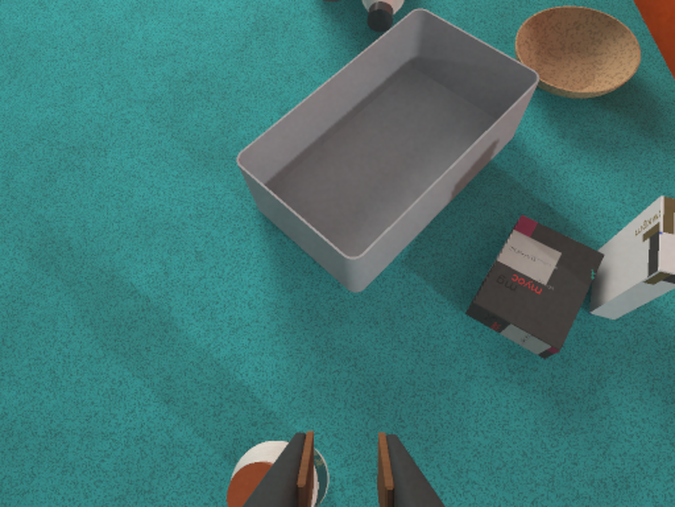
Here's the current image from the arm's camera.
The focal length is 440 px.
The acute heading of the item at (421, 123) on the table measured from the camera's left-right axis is 46°.
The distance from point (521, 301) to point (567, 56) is 31.7 centimetres.
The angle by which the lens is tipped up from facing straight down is 24°.
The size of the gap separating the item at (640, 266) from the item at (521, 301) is 0.5 centimetres.
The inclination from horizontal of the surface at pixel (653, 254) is 88°.
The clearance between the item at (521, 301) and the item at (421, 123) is 6.3 centimetres.
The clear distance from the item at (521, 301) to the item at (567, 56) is 15.3 centimetres.
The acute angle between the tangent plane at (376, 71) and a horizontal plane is 90°.
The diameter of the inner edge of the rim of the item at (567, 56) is 12.1 centimetres.
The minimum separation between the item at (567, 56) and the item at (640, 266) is 15.9 centimetres.
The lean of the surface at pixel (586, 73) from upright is 90°.
